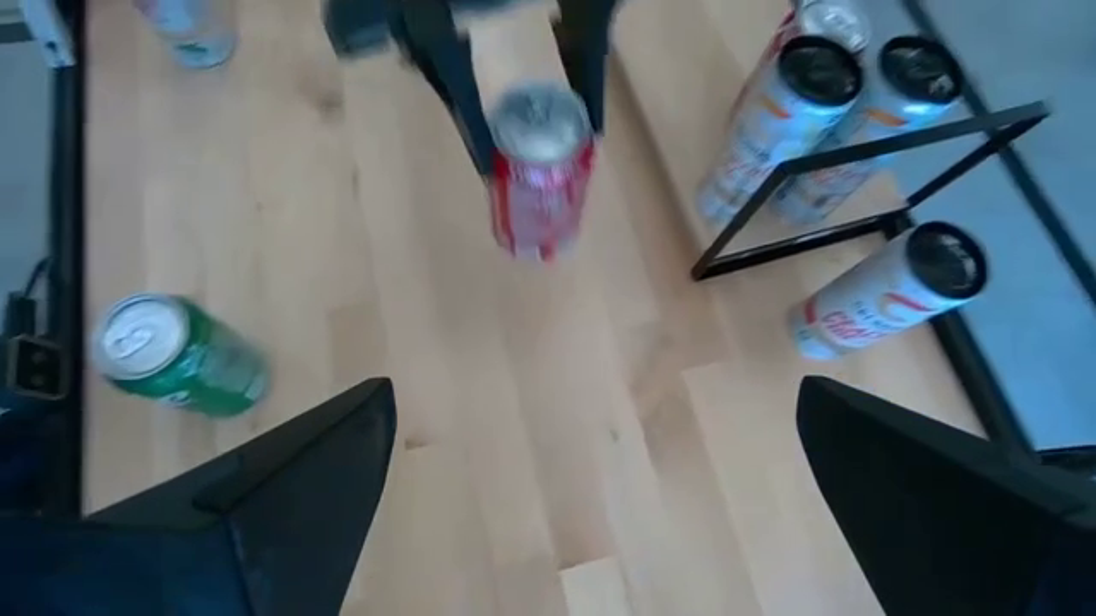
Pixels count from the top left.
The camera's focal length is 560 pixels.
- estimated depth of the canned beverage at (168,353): 0.330m
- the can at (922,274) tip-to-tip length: 0.152m
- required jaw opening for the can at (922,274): 0.056m
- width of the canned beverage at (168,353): 0.065m
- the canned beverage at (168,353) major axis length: 0.118m
